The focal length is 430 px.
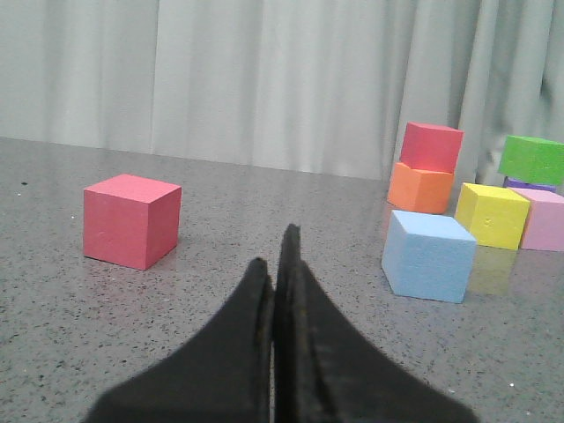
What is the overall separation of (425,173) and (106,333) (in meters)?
0.46

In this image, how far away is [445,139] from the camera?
604 mm

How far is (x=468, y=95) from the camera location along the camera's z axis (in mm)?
762

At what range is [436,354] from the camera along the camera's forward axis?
0.30 metres

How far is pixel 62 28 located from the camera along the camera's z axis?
0.74 metres

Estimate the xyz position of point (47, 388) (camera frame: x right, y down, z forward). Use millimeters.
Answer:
(-125, 104, 231)

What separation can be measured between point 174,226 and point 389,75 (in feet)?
1.72

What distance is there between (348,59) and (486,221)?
0.37m

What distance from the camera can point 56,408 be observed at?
218mm

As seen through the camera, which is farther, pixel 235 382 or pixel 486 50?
pixel 486 50

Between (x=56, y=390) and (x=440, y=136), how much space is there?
536 millimetres

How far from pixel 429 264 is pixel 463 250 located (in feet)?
0.10

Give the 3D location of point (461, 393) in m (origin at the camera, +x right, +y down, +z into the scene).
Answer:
(0.109, 0.123, 0.266)

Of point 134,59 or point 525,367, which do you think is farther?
point 134,59

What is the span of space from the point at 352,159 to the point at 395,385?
74.7cm

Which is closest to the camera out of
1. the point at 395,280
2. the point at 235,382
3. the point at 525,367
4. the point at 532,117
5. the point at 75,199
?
the point at 235,382

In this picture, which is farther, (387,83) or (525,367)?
(387,83)

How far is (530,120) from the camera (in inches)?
30.74

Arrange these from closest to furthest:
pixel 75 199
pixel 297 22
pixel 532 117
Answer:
pixel 75 199 → pixel 297 22 → pixel 532 117

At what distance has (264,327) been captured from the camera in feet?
0.31

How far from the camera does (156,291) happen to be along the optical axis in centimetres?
33.7

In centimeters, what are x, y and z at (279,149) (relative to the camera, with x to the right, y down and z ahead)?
(-0.5, -7.8, 79.0)

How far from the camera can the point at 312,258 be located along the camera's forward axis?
42.9 centimetres
